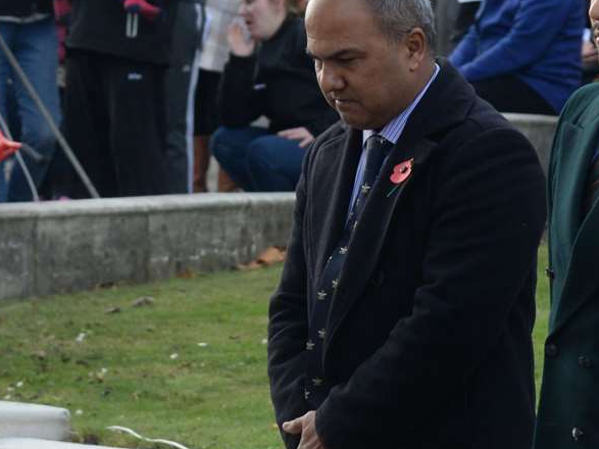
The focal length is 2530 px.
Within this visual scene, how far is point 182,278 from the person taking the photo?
12.0 m

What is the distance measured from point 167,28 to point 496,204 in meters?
7.88

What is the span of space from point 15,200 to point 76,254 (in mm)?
1811

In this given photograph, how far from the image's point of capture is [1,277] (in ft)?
37.4

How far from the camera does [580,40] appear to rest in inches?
486

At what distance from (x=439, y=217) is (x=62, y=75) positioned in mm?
10008

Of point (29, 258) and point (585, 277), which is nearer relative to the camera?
point (585, 277)

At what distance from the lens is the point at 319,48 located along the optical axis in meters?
4.75

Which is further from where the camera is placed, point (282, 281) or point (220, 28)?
point (220, 28)

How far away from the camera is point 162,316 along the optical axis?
35.6 ft

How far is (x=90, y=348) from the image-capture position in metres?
10.2

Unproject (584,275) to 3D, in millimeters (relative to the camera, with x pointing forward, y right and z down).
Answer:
(4147, 467, 83)

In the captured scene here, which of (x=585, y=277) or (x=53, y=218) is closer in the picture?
(x=585, y=277)

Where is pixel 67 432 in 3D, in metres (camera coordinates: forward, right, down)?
(7.74, -0.70, 0.63)

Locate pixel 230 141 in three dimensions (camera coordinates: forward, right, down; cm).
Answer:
(1351, -37, -44)

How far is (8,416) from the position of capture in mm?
7555

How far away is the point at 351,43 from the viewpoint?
15.5 ft

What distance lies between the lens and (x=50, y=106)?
13.2m

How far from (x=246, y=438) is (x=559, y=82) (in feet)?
15.1

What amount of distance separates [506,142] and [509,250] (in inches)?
8.9

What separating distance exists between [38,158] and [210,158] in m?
1.58

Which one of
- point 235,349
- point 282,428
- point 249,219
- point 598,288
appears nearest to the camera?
point 598,288

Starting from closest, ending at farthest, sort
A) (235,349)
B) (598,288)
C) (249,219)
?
(598,288), (235,349), (249,219)
